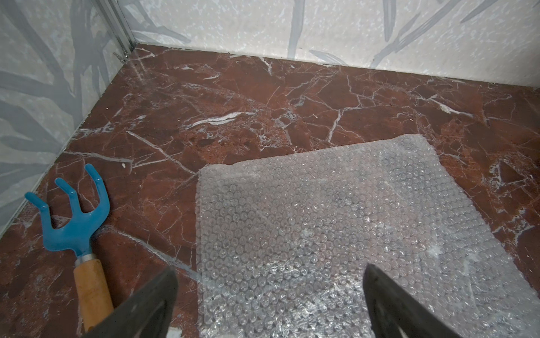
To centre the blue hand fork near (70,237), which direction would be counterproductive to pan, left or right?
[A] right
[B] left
[A] right
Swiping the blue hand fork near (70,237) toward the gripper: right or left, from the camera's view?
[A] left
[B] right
[B] right
